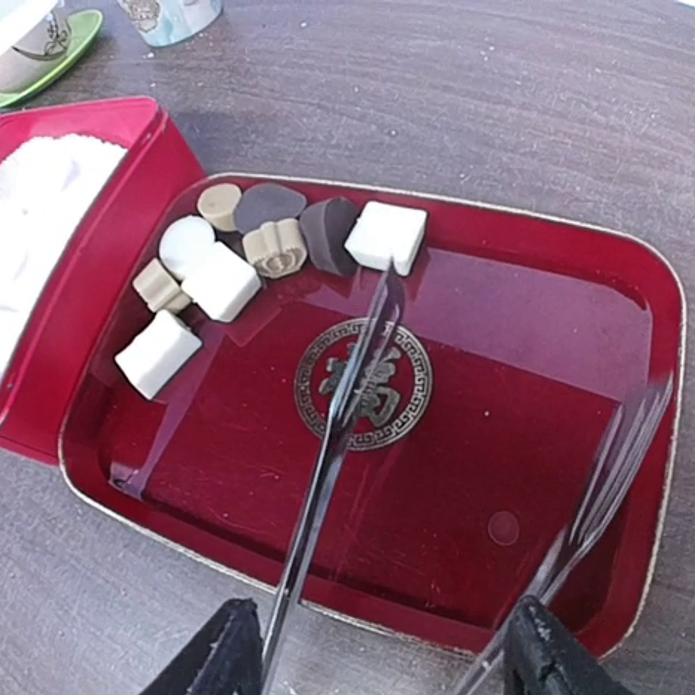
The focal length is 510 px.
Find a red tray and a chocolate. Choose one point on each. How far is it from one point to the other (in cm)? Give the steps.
Red tray: pixel (537, 316), depth ≈ 19.9 cm
Chocolate: pixel (326, 222), depth ≈ 20.0 cm
Offset in the image plane ≈ 9.4 cm
Depth offset = 20.0 - 19.9 = 0.1 cm
Straight-line distance = sqrt(offset in the image plane^2 + depth offset^2) = sqrt(9.4^2 + 0.1^2) = 9.4 cm
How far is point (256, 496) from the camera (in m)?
0.188
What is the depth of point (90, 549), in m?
0.191
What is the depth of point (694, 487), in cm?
16.2
